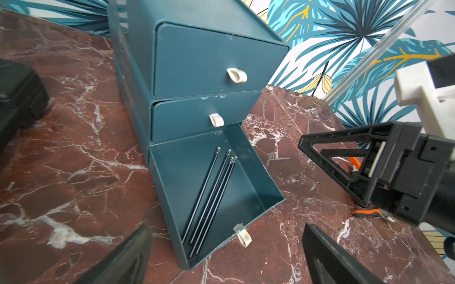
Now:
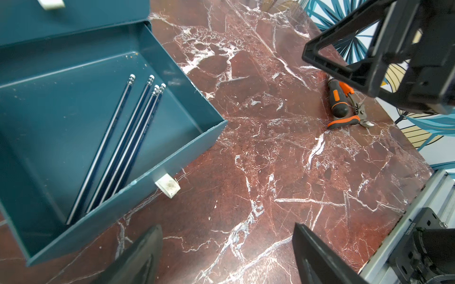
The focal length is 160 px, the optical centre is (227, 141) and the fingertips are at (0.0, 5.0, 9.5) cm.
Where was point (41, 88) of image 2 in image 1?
[171, 148]
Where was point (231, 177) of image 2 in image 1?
[277, 241]
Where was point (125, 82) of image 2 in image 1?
[214, 152]
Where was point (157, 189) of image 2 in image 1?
[235, 238]
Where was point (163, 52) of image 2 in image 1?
[243, 135]
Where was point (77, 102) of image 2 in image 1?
[188, 161]
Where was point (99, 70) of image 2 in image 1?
[200, 140]
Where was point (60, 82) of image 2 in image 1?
[180, 145]
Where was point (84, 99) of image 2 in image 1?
[192, 160]
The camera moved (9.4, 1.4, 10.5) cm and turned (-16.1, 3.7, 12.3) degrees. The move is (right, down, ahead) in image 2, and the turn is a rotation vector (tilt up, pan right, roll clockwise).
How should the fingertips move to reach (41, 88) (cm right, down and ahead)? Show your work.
In image 1: (171, 148)
Lens distortion: small
Corrected for the turn = (171, 148) rotated by (16.1, -3.7, -12.3) degrees = (156, 116)
Shift in x = 156 - 41 = 115 px
Pixels from centre = 156 - 227 = -71 px
Depth = (focal length × move right - pixels from centre × move ahead) / shift = (160 × 9.4 - (-71) × 10.5) / 115 = (1504 - (-745.5)) / 115 = 2249.5 / 115 = 19.6 cm
Right of the camera ≈ -22.9 cm
Down from the camera ≈ -6.1 cm
From the fingertips = (right, down, depth) - fingertips = (-22.9, -6.1, 19.6) - (0.0, 5.0, 9.5) = (-22.9, -11.1, 10.1) cm
Between the fingers? no
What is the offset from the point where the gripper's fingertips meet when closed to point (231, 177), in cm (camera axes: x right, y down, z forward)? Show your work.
In image 1: (277, 241)
Lens distortion: small
Corrected for the turn = (277, 241) rotated by (16.1, -3.7, -12.3) degrees = (274, 176)
Shift in x = 274 - 231 = 43 px
Pixels from centre = 274 - 227 = 47 px
Depth = (focal length × move right - pixels from centre × move ahead) / shift = (160 × 9.4 - 47 × 10.5) / 43 = (1504 - 493.5) / 43 = 1010.5 / 43 = 23.5 cm
Right of the camera ≈ 0.6 cm
Down from the camera ≈ 5.1 cm
From the fingertips = (right, down, depth) - fingertips = (0.6, 5.1, 23.5) - (0.0, 5.0, 9.5) = (0.6, 0.1, 14.0) cm
Between the fingers? no
